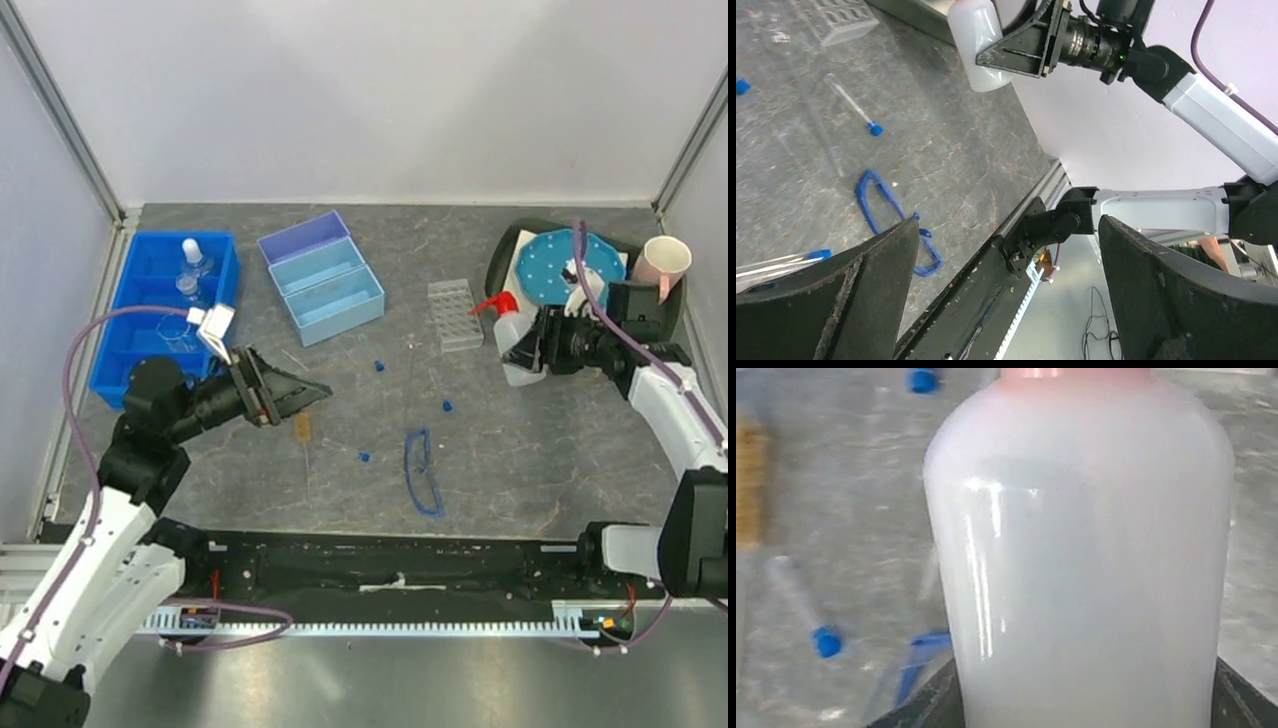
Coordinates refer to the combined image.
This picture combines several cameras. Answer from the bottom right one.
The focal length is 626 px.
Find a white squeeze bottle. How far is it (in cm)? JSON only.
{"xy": [1079, 582], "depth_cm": 9.9}
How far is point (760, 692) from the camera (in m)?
0.44
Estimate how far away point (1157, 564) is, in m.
0.10
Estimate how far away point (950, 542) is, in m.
0.10
